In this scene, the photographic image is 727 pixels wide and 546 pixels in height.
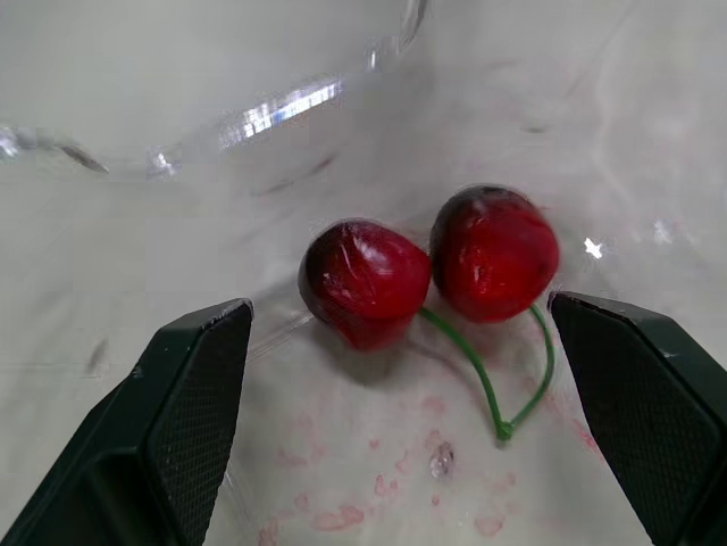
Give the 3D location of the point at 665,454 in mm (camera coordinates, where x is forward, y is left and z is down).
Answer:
(65, -45, 27)

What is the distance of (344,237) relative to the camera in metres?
0.104

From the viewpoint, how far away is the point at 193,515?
0.224 feet

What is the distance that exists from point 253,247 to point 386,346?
0.165 feet

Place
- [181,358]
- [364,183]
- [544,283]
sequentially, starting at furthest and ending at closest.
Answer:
[364,183] > [544,283] > [181,358]

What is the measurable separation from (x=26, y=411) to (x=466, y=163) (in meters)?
0.145

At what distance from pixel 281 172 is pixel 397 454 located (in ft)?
0.291

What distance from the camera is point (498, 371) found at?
0.121 meters

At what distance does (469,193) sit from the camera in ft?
0.358

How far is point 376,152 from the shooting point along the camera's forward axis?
139mm

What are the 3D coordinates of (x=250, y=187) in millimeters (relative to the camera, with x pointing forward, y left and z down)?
(137, 34, -26)

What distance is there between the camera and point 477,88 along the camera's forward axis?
14.4cm

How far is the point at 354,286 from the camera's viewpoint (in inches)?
4.00

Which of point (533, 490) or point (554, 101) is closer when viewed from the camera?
point (533, 490)

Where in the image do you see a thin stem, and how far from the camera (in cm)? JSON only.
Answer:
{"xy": [490, 393], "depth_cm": 12.0}

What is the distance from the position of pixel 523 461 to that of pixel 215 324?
86 mm

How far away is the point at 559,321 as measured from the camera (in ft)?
0.342
